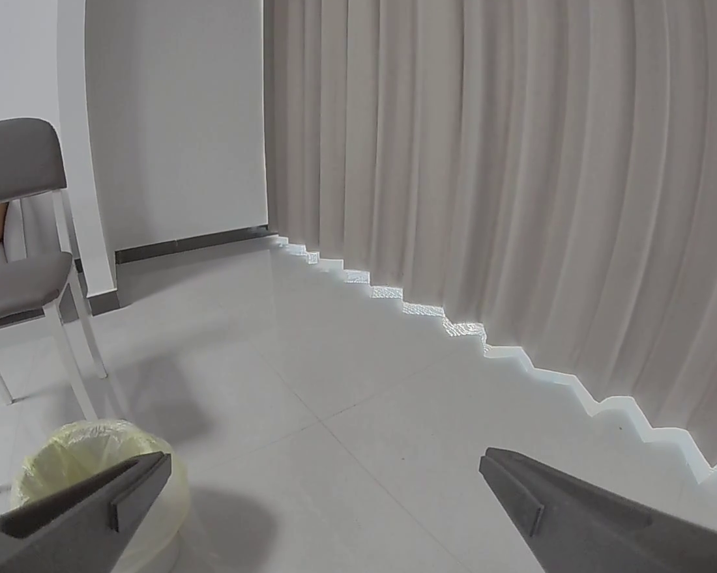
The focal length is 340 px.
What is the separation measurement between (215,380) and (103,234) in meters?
0.871

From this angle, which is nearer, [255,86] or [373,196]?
[373,196]

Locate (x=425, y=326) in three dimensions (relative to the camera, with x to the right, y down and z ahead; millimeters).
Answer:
(267, 156, 1325)

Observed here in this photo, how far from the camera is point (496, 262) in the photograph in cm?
115.0

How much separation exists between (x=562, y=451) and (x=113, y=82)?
262.7 cm

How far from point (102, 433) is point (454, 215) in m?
1.240

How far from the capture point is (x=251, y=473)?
2.161 ft

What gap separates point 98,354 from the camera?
856 mm

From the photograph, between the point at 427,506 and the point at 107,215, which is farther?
the point at 107,215

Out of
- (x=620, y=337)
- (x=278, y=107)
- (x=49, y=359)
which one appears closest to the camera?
(x=620, y=337)

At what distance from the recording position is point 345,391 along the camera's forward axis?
940mm

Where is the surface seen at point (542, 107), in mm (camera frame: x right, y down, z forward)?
(537, -507, 851)

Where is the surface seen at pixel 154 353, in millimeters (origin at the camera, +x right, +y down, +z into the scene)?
(-710, 234, 1042)

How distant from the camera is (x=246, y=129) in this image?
83.41 inches

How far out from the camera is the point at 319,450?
2.414ft

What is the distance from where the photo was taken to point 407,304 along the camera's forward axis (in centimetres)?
150.4

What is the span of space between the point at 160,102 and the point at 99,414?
1.846 meters

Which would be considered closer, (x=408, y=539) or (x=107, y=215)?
(x=408, y=539)

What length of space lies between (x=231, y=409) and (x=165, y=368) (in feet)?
1.042

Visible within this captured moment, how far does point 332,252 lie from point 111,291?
114.0 cm

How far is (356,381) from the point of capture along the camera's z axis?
98.9cm

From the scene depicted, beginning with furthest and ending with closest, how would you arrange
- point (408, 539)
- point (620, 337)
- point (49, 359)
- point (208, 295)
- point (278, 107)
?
point (278, 107) > point (208, 295) > point (49, 359) > point (620, 337) > point (408, 539)

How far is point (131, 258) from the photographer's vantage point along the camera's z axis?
188.9 cm
